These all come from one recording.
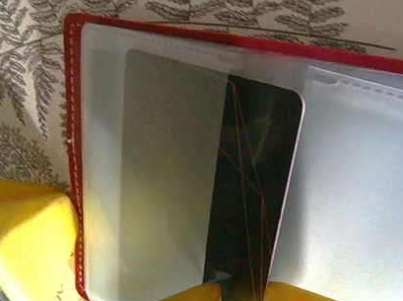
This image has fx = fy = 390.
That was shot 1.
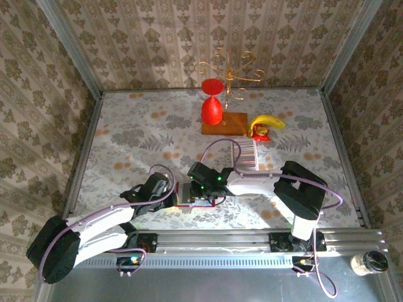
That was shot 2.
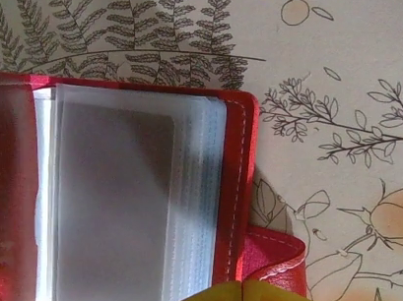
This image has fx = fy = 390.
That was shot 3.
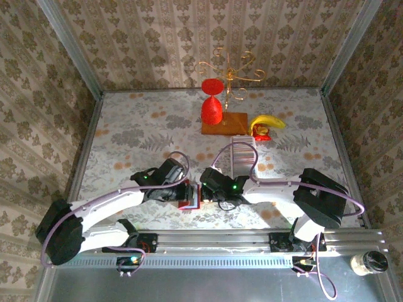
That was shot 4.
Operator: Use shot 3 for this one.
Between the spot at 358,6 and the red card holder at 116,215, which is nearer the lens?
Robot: Going with the spot at 358,6.
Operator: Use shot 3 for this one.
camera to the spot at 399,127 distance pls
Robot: Its depth is about 9.6 cm.
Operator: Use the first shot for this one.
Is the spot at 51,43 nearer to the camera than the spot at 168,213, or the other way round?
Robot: The spot at 168,213, by the look of it.
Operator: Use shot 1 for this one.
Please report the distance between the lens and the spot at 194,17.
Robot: 10.4 cm from the camera.
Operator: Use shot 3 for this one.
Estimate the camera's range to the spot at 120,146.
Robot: Depth: 12.9 cm.
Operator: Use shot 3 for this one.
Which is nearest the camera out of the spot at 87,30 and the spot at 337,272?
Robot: The spot at 337,272, by the look of it.
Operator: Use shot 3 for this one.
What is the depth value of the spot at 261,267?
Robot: Roughly 11.2 cm.
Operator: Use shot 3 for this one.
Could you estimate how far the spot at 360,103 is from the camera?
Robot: 10.1 cm from the camera.
